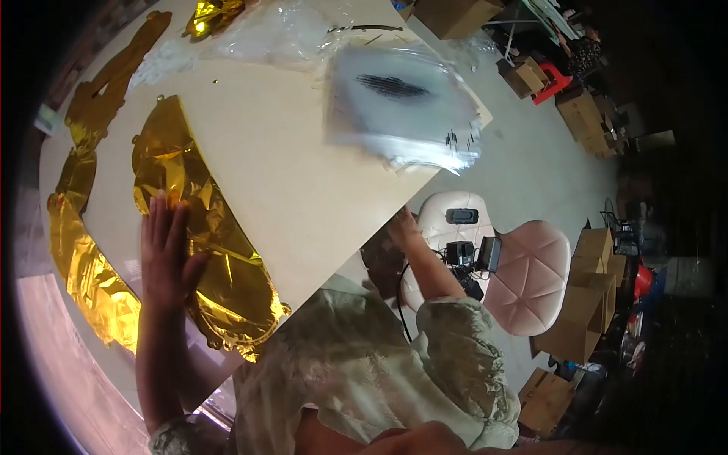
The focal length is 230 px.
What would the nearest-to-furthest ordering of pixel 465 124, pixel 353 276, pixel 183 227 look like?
pixel 183 227, pixel 465 124, pixel 353 276

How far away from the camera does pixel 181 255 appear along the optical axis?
23.2cm

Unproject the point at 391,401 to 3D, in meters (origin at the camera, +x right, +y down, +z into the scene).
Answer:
(0.020, 0.164, 0.199)

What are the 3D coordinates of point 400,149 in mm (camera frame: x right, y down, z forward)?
(41, -135, 320)

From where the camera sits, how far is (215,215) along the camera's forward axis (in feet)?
0.838

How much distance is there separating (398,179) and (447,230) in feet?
1.572

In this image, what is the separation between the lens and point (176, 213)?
229 mm

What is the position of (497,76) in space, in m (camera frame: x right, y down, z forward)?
(1.121, -1.481, 1.467)

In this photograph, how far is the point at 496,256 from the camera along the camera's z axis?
779 mm

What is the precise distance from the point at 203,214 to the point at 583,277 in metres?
2.823

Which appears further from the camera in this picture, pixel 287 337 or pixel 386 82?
pixel 287 337

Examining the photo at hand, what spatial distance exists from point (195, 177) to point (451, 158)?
0.382m

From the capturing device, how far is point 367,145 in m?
0.313

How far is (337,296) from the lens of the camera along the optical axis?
505 millimetres

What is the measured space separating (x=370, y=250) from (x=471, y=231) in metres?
0.500

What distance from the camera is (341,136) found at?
30.5 centimetres

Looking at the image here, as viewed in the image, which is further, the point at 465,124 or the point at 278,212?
the point at 465,124

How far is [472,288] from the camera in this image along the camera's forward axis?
0.769 meters

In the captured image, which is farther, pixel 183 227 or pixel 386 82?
pixel 386 82

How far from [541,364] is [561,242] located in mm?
2061

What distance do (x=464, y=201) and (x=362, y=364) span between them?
0.666 meters

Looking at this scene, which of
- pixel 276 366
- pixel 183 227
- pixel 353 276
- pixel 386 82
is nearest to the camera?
pixel 183 227

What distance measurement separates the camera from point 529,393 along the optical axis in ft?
4.891
